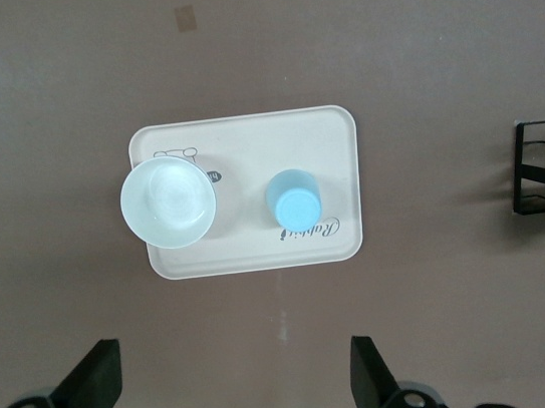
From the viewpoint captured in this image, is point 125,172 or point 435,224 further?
point 435,224

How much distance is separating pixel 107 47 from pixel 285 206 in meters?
0.305

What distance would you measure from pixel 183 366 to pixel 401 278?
36.2cm

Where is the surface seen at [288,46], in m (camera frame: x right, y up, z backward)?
(0.021, 0.203, -0.498)

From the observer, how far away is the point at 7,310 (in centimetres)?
56.8

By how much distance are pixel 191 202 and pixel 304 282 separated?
204 millimetres

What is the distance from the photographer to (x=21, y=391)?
0.601 m

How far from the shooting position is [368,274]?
58.1 centimetres

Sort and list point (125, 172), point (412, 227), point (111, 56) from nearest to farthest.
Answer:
point (111, 56), point (125, 172), point (412, 227)

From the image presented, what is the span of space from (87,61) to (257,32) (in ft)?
0.729

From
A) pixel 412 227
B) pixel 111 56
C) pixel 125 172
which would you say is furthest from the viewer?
pixel 412 227

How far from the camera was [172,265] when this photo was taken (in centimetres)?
56.1

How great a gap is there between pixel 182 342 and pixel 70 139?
13.26 inches

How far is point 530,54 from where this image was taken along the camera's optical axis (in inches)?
20.28

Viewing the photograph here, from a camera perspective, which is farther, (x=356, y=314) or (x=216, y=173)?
(x=356, y=314)

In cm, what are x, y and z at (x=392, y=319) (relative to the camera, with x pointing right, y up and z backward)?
(18.4, -17.6, -60.0)

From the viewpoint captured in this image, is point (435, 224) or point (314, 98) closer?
point (314, 98)

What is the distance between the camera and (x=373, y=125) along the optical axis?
20.82 inches

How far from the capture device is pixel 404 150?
1.768 feet

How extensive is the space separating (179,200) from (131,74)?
176 millimetres

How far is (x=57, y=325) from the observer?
22.72 inches

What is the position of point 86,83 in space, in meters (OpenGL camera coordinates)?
(-0.243, 0.158, -0.497)

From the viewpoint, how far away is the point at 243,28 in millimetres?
490
